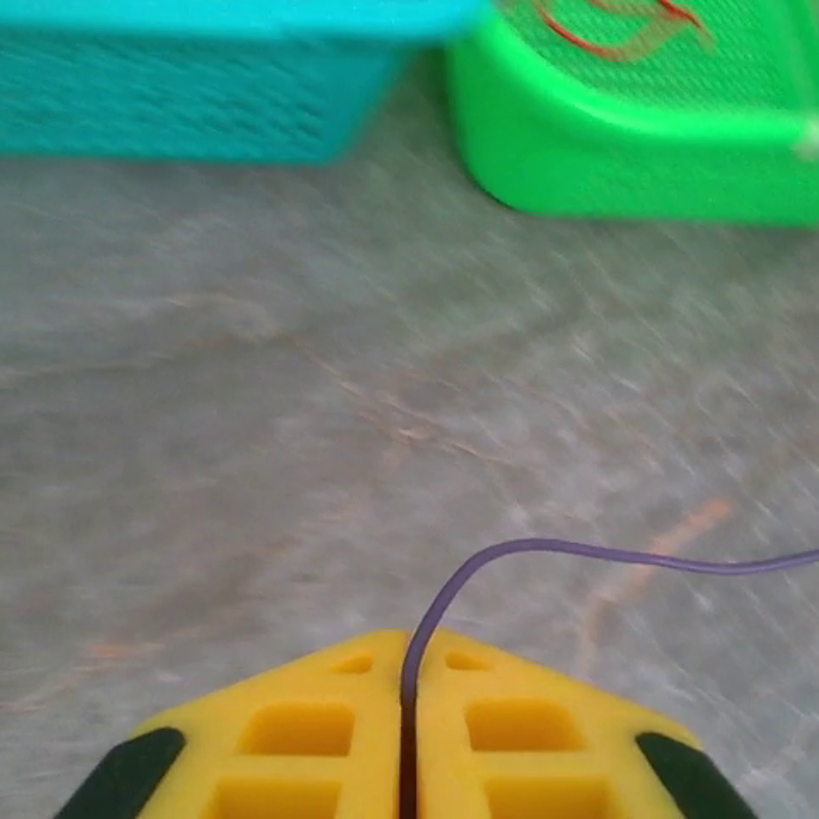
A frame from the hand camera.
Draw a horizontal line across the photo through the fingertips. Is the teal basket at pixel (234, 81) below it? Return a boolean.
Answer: false
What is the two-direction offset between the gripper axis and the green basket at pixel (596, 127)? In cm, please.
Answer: 5.4 to the right and 6.2 up
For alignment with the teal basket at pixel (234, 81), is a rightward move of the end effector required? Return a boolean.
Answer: false
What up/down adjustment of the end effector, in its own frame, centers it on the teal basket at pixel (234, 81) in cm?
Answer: 7.4 up
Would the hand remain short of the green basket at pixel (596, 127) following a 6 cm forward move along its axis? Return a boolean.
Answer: true
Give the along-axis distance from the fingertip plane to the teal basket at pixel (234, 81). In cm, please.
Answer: 16.2
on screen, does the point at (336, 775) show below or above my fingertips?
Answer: below
